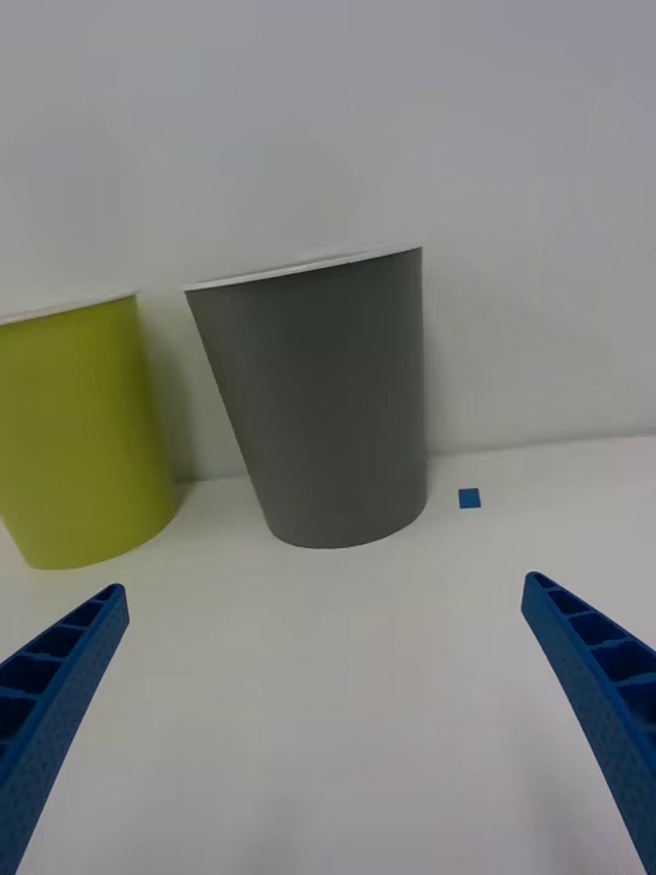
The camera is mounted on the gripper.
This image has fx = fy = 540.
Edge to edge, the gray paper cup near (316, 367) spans 158 mm.
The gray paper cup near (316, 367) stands 224 mm high.
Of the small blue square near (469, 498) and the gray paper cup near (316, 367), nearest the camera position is the gray paper cup.
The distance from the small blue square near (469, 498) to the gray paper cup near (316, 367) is 206 mm.
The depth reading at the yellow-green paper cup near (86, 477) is 468 mm.
